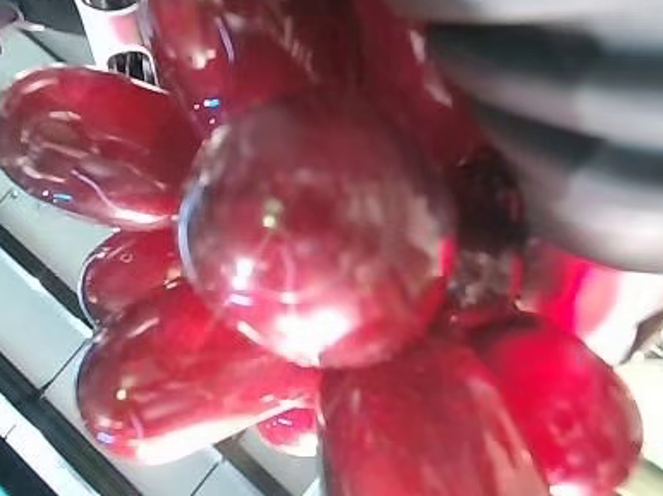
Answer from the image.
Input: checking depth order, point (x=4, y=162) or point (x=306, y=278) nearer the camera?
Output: point (x=306, y=278)
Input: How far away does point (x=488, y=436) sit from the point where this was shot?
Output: 71 mm
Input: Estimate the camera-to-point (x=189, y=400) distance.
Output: 81 mm
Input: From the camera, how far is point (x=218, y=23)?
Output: 63 mm
